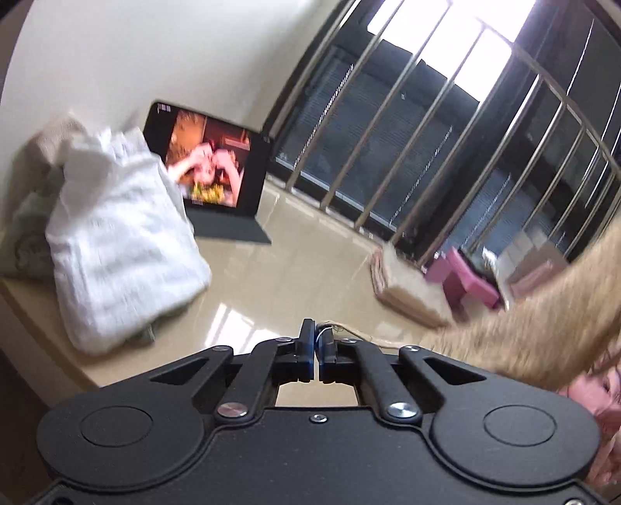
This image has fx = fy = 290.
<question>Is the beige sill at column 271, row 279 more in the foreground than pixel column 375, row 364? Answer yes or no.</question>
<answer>no</answer>
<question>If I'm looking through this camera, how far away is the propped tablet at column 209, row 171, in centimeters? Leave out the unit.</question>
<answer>53.8</answer>
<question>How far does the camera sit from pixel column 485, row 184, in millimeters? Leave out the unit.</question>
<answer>886</answer>
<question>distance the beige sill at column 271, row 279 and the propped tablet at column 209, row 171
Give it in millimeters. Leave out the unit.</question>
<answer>257</answer>
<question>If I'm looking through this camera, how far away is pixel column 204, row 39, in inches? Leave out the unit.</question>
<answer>17.3</answer>
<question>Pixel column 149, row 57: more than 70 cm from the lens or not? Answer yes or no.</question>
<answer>no</answer>
